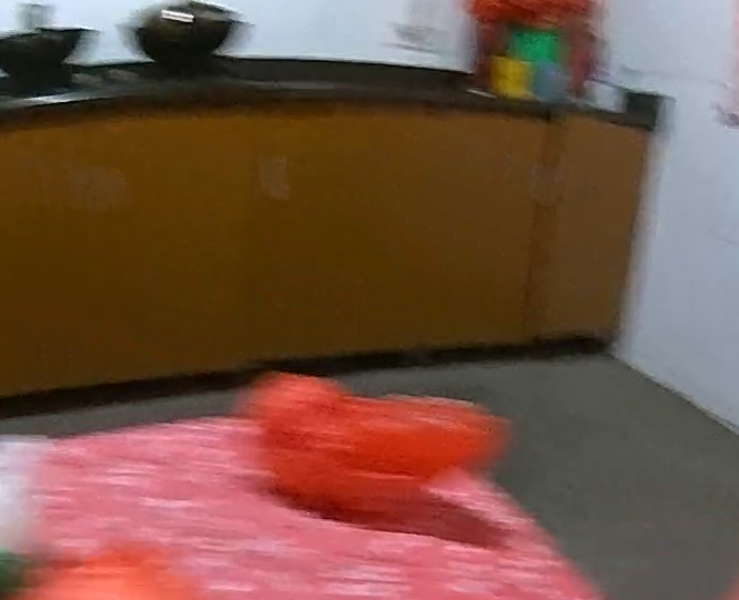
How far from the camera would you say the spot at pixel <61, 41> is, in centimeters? 151.2 centimeters
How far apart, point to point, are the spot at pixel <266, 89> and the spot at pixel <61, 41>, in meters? 0.548 meters
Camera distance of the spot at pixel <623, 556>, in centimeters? 114.1 centimeters
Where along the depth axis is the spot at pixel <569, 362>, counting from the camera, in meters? 2.061 meters
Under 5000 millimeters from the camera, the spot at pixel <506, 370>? Yes
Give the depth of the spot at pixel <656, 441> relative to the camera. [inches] 62.6 inches
